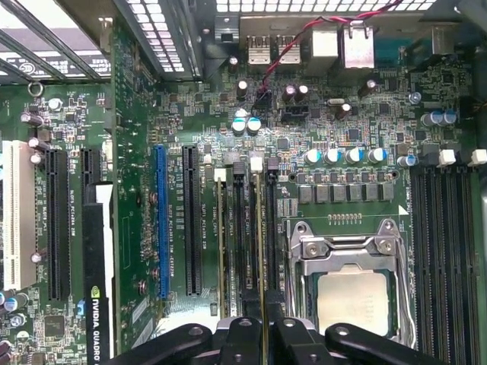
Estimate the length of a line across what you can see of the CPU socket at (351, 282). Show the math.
True size ≈ 7.6 cm
Edge pixels: (286, 284), (408, 282)
Apparent size = √((408 - 286)² + (284 - 282)²) = 122 px
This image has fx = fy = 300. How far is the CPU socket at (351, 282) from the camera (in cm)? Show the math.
Distance = focal length × true size / apparent size = 300 × 7.6 / 122 = 18.7 cm
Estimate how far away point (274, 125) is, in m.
0.19
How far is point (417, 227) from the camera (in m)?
0.19
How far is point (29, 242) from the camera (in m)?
0.18
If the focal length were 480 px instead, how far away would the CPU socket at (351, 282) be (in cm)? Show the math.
Distance = focal length × true size / apparent size = 480 × 7.6 / 122 = 29.9 cm
